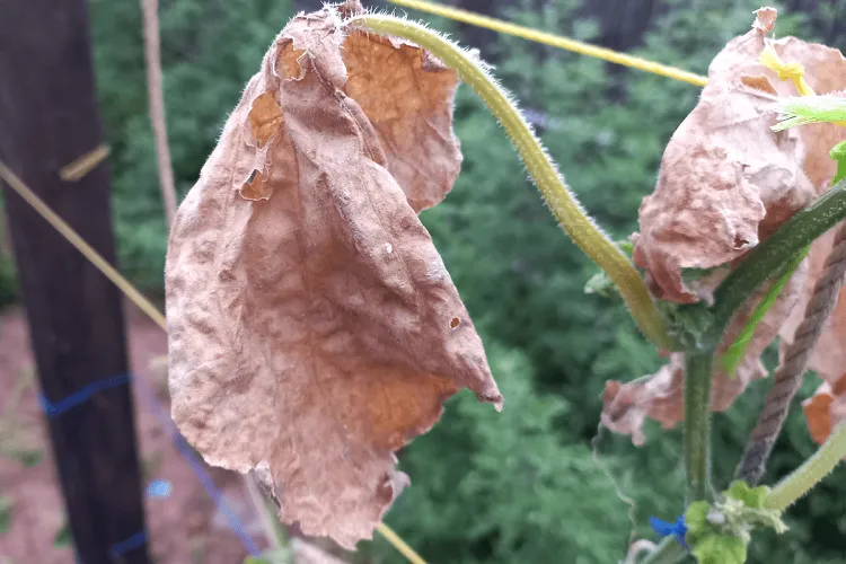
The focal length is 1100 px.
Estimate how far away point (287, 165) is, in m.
0.269
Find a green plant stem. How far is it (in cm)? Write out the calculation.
Position in the image: (537, 170)
Opposite edges: (386, 15), (677, 349)
Size in the image = √((677 − 386)² + (349 − 15)²) = 443 px
True size ≈ 11.0 cm
Distance from the camera = focal length × true size / size in the image = 1100 × 11.0 / 443 = 27.3 cm
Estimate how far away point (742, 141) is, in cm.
26.3
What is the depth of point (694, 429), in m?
0.291
